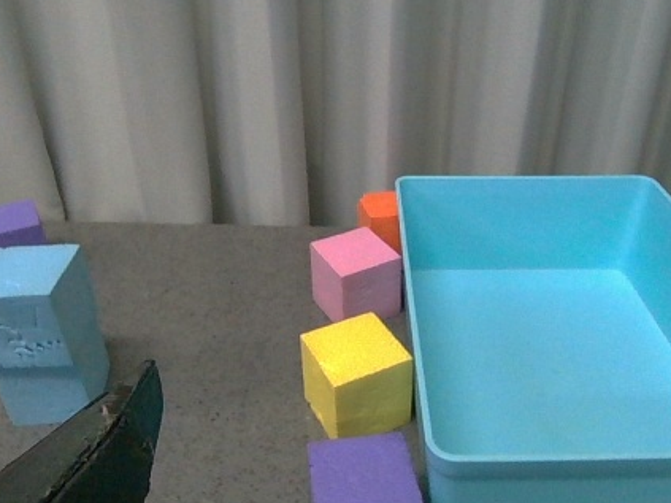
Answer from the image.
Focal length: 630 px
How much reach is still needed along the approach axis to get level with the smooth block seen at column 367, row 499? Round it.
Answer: 15 cm
